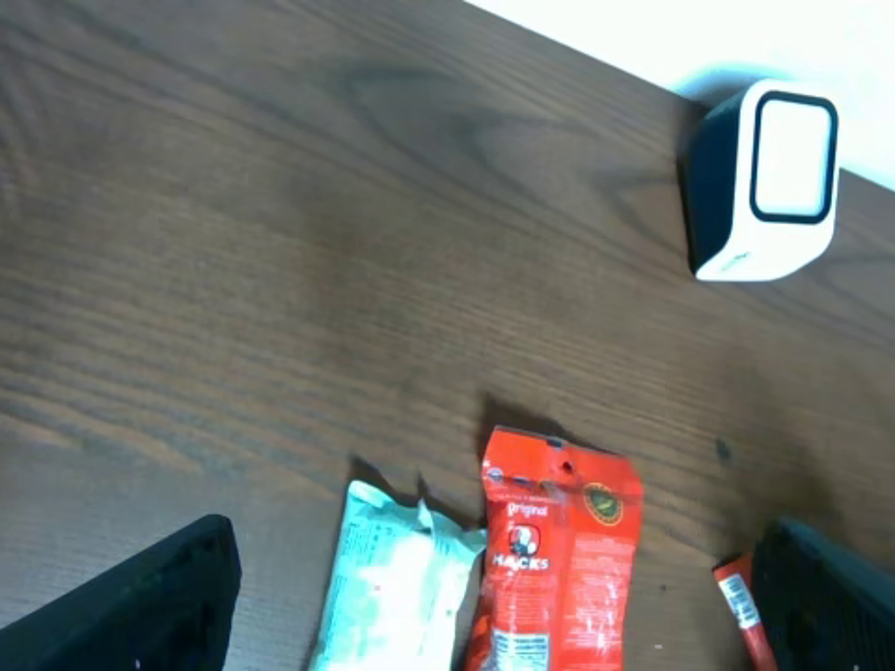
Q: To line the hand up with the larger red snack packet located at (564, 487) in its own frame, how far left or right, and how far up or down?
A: 0.043 m to the right, 0.163 m down
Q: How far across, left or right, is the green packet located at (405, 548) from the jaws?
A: 0.045 m to the left
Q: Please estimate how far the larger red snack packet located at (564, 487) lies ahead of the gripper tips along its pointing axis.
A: 0.209 m
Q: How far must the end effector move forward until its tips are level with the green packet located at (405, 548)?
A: 0.165 m
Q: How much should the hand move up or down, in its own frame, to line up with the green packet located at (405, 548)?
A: 0.168 m down
